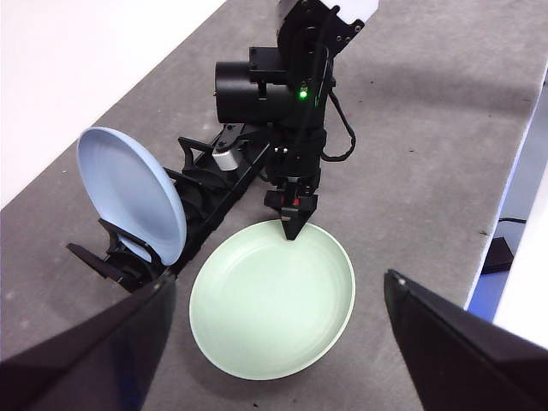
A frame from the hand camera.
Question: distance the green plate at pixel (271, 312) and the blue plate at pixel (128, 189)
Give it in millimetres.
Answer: The distance separating the green plate at pixel (271, 312) and the blue plate at pixel (128, 189) is roughly 259 millimetres.

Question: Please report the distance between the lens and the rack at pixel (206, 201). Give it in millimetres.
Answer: The z-distance from the camera to the rack at pixel (206, 201) is 558 millimetres.

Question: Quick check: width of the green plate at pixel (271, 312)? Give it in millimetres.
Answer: The real width of the green plate at pixel (271, 312) is roughly 200 millimetres.

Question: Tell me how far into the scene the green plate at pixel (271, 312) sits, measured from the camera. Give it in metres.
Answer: The green plate at pixel (271, 312) lies at roughly 0.464 metres from the camera.

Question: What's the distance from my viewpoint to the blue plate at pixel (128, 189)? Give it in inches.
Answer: In this image, the depth of the blue plate at pixel (128, 189) is roughly 21.1 inches.

